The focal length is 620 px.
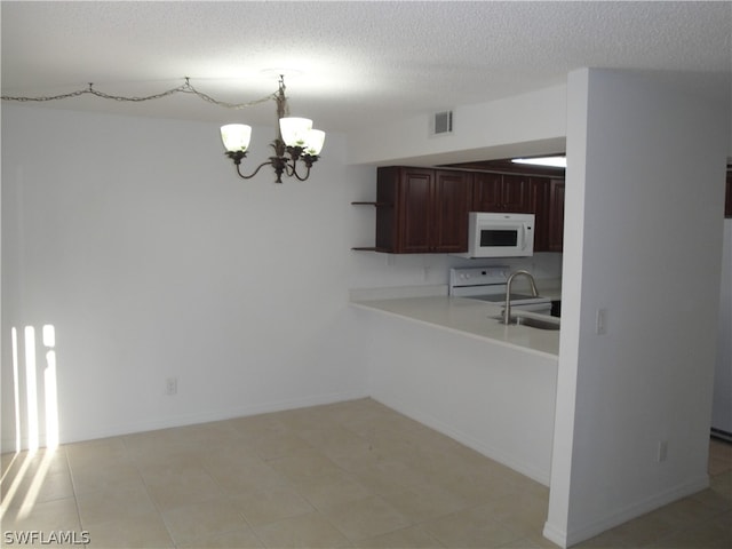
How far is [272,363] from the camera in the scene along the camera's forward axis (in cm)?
495

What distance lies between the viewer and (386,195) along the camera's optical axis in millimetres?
5148

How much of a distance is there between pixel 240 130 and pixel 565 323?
176 centimetres

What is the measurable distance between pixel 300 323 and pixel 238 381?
67 centimetres

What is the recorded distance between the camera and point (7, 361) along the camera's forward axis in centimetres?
400

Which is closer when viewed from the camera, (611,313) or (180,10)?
(180,10)

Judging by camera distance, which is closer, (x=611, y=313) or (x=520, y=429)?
(x=611, y=313)

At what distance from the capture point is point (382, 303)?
16.8 ft

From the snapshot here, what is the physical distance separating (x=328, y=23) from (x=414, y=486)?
263 cm

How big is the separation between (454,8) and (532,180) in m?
3.78

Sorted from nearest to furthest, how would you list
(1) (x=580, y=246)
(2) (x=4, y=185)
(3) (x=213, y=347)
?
(1) (x=580, y=246) → (2) (x=4, y=185) → (3) (x=213, y=347)

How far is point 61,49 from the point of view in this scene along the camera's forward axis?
2.56 metres

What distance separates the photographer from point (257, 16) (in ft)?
6.96

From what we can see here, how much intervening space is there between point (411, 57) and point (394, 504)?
7.67 ft

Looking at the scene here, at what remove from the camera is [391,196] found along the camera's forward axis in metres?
5.06

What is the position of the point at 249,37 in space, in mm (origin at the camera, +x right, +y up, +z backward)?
(-444, 907, -2357)

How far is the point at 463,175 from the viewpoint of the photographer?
517 centimetres

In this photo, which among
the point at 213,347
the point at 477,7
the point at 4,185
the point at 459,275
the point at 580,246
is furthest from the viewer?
the point at 459,275

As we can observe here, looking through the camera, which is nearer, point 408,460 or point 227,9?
point 227,9

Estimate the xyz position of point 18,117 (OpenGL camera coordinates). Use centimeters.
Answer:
(-220, 100, -390)

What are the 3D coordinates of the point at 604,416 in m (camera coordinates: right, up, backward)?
(1.20, -0.72, -3.11)

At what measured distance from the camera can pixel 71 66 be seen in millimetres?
2857

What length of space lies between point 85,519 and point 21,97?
2.44 metres
